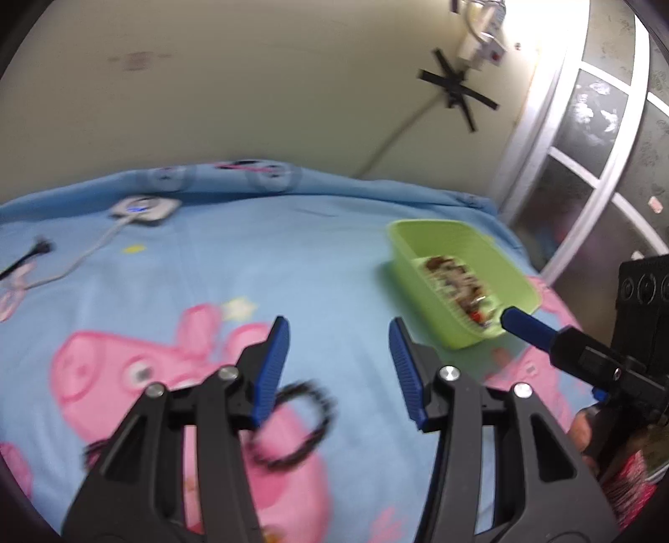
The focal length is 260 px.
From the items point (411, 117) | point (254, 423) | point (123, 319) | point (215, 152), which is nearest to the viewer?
point (254, 423)

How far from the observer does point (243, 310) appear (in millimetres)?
212

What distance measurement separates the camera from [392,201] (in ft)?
1.398

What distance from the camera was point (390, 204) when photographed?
1.351ft

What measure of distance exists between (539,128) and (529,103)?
69 mm

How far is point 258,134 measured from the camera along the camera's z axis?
318mm

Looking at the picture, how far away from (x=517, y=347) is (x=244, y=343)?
30.4 centimetres

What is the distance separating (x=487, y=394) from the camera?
0.213 feet

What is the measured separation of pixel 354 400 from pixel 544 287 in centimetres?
43.3

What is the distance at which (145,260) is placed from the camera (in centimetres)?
21.8

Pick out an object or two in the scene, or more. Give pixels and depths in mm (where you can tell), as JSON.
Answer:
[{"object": "green plastic tub", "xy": [460, 251], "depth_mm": 355}, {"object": "black beaded bracelet", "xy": [312, 422]}, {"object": "dark cord", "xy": [29, 255]}, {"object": "black box", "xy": [644, 284]}, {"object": "cable", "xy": [107, 235]}, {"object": "cream wall", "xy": [251, 84], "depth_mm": 263}]

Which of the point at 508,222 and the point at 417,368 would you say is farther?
the point at 508,222

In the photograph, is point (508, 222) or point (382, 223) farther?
point (508, 222)

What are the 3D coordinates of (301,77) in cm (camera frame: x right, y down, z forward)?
(-5.0, -25.5, 28.0)

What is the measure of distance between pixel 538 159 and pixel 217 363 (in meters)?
0.740

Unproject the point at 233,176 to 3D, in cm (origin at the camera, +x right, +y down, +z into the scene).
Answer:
(-14.0, -11.9, 31.3)

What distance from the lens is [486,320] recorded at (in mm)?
267

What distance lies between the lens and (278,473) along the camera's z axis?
0.122 meters
